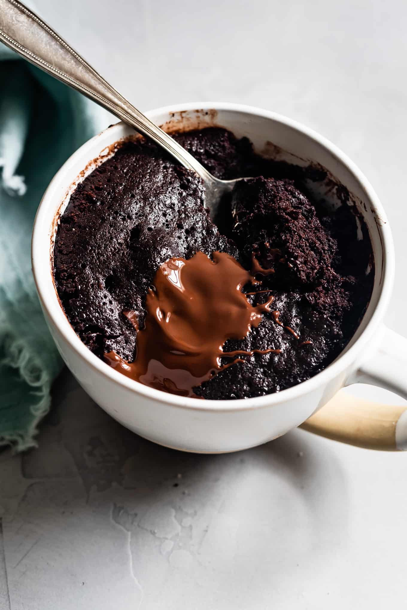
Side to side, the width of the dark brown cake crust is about 9 cm.
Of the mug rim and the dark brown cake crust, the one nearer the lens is the mug rim.
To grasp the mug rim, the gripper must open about 9 cm.
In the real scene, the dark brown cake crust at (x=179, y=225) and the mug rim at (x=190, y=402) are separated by 6 cm, point to point.
